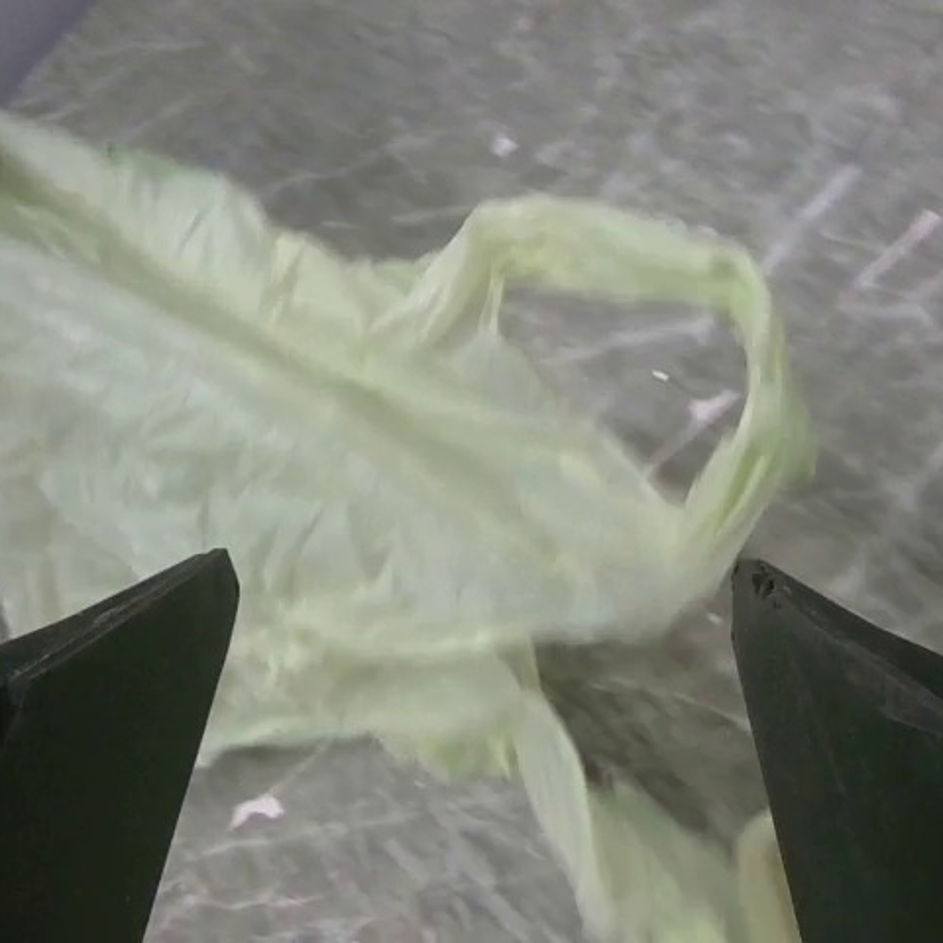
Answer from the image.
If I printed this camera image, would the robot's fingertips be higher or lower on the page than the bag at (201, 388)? lower
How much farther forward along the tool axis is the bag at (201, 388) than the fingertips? 11.0 cm
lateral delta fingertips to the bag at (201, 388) 9.2 cm left
